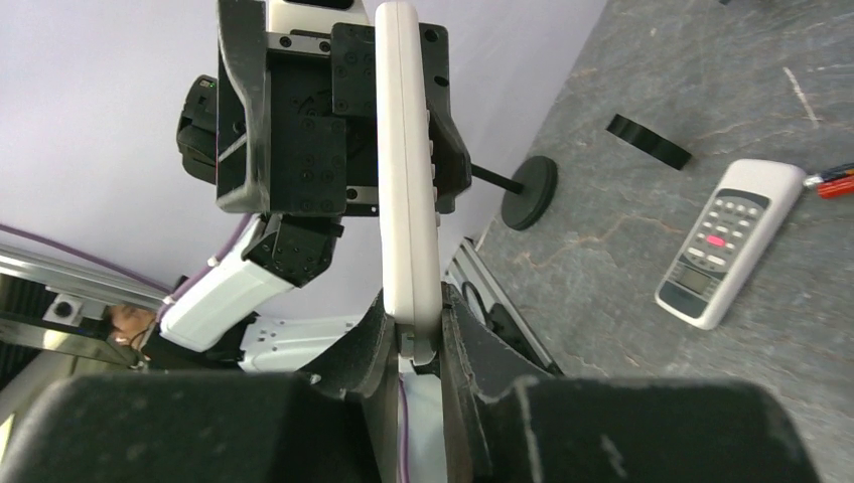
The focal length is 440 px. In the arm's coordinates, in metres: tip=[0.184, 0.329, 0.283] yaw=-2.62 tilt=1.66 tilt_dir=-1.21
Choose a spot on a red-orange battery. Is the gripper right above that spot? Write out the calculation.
Red-orange battery: pixel (836, 186)
Where the gripper would land: right of the image
Error right in the image ≈ 0.091 m (as if seen from straight overhead; perspective puts the point's pixel left of the landing spot)
Error up in the image ≈ 0.133 m
Image right, in the arm's axes = (cos(yaw), sin(yaw)) = (cos(-2.62), sin(-2.62)) = (-0.867, -0.498)
Image up, in the arm's axes = (-sin(yaw), cos(yaw)) = (0.498, -0.867)
Move = error right * image right + error up * image up = 0.091 * (-0.867, -0.498) + 0.133 * (0.498, -0.867) = (-0.013, -0.161) m
New position = tip + move = (0.184, 0.329) + (-0.013, -0.161) = (0.171, 0.168) m
Distance to move = sqrt((-0.013)^2 + (-0.161)^2) = 0.162 m
Lined up (within 0.02 m)? 0.162 >= 0.02, so no
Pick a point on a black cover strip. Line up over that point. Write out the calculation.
Black cover strip: pixel (650, 141)
Where the gripper would land: right of the image
Error right in the image ≈ 0.036 m (as if seen from straight overhead; perspective puts the point's pixel left of the landing spot)
Error up in the image ≈ 0.247 m
Image right, in the arm's axes = (cos(yaw), sin(yaw)) = (cos(-2.62), sin(-2.62)) = (-0.867, -0.498)
Image up, in the arm's axes = (-sin(yaw), cos(yaw)) = (0.498, -0.867)
Move = error right * image right + error up * image up = 0.036 * (-0.867, -0.498) + 0.247 * (0.498, -0.867) = (0.092, -0.232) m
New position = tip + move = (0.184, 0.329) + (0.092, -0.232) = (0.276, 0.097) m
Distance to move = sqrt(0.092^2 + (-0.232)^2) = 0.250 m
Lined up before the move (within 0.02 m)? 0.250 >= 0.02, so no
